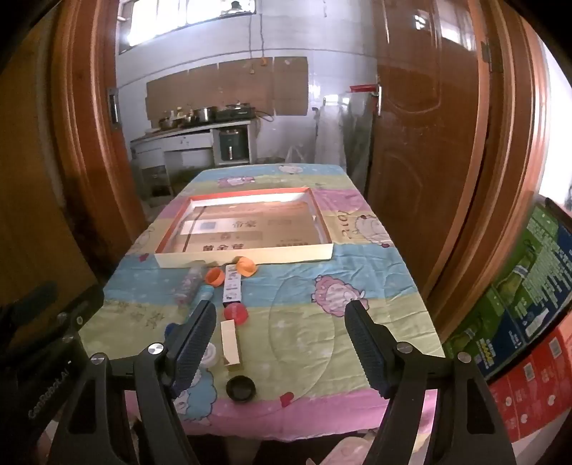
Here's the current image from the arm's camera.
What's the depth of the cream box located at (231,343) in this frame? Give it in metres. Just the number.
0.224
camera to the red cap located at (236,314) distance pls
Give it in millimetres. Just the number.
263
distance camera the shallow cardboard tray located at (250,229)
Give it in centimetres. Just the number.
42.4
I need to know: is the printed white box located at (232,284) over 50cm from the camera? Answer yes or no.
No.
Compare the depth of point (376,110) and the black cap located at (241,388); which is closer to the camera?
black cap located at (241,388)
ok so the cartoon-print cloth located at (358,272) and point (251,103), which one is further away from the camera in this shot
point (251,103)
